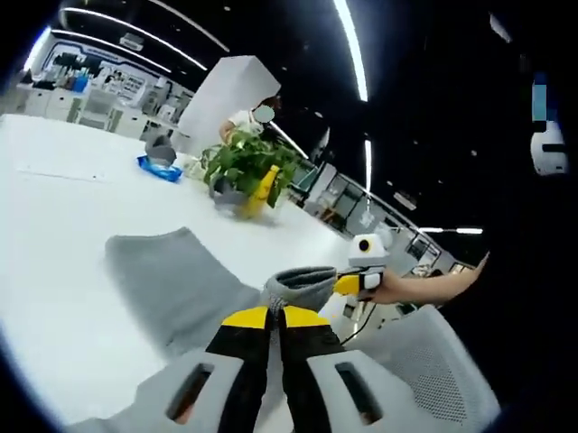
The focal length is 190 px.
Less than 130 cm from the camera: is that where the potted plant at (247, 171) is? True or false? True
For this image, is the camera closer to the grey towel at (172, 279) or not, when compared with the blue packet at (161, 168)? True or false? True
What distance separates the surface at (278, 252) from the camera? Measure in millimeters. About 577 mm.
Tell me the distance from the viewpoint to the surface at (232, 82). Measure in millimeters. Estimated at 2592 mm.
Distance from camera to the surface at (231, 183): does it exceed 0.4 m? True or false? True
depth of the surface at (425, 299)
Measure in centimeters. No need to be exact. The camera is 31 cm from the surface at (425, 299).
